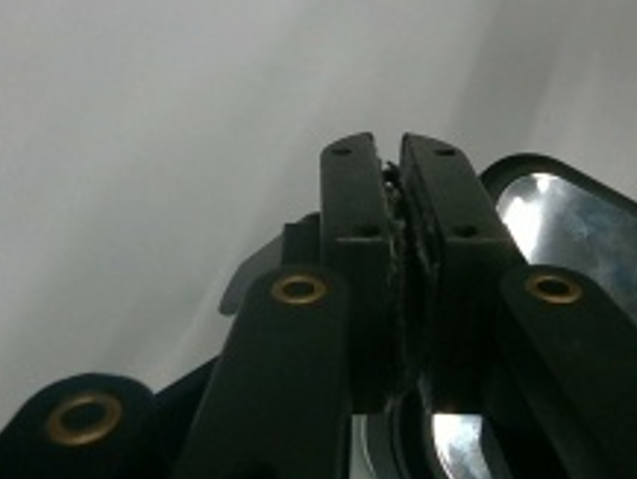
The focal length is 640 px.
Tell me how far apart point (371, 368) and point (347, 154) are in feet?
0.134

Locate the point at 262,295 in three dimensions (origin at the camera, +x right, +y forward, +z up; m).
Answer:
(-0.006, 0.076, -0.006)

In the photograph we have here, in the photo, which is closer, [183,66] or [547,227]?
[547,227]

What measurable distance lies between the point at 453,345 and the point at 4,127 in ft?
0.514

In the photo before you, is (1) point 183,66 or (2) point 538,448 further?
(1) point 183,66

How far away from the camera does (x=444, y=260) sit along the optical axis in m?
0.081

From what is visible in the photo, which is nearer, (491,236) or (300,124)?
(491,236)

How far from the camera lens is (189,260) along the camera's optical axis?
0.627ft

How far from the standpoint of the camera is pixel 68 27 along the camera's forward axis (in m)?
0.201

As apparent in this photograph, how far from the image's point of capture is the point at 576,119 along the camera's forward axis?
0.813 ft

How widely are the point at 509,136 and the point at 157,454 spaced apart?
0.665ft

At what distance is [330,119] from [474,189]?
130 millimetres

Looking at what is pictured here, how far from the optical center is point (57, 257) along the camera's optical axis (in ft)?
0.595

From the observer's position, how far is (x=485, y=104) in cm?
23.7

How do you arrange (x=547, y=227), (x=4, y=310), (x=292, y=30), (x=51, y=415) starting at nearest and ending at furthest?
(x=51, y=415), (x=547, y=227), (x=4, y=310), (x=292, y=30)

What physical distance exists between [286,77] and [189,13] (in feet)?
0.129

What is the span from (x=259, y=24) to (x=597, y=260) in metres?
0.145

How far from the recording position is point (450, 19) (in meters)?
0.245

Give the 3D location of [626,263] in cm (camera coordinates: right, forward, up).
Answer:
(6.3, 12.8, -0.5)

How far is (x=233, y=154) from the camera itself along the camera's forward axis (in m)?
0.204

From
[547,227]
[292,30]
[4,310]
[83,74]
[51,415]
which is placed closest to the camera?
[51,415]

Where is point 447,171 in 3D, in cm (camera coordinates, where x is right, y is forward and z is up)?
(2.0, 9.9, 1.1)

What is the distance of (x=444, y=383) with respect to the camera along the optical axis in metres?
0.087
